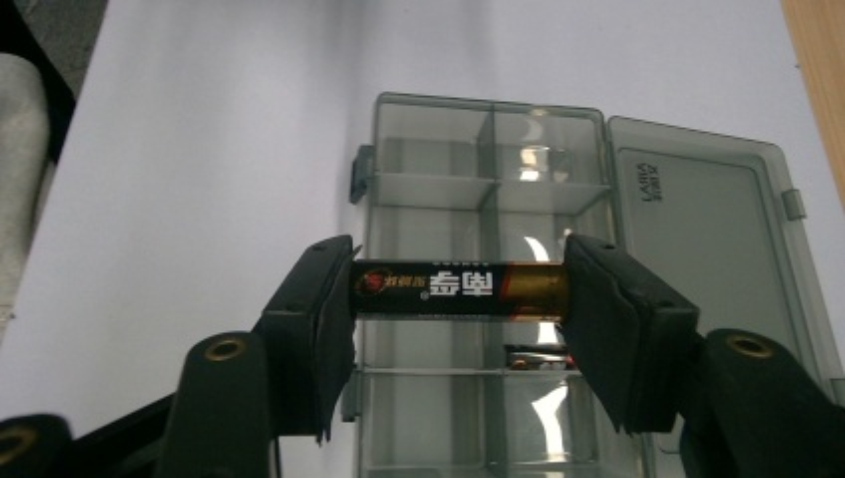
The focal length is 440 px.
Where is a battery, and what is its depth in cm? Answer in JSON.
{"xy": [403, 291], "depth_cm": 8.3}
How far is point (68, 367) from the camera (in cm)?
22.1
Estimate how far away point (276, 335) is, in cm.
6.5
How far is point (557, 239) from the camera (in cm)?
26.6
